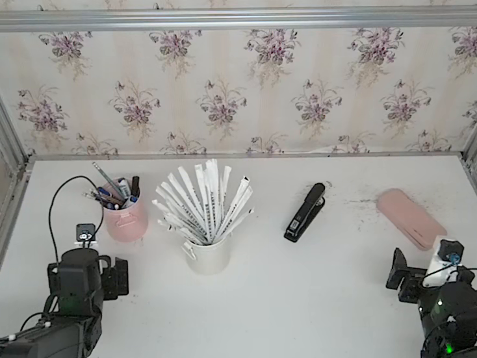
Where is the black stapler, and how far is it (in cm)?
(294, 232), 105.6 cm
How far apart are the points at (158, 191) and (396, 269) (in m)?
0.46
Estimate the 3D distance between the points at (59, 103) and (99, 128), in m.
0.11
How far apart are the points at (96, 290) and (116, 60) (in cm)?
54.9
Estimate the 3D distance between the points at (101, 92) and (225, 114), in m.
0.30
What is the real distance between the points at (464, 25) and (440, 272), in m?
0.57
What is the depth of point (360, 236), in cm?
108.7
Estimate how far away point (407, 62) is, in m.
1.08
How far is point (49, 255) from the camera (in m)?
0.72
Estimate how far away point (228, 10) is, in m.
0.98
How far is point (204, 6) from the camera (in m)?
0.97
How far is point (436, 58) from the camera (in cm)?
107.7
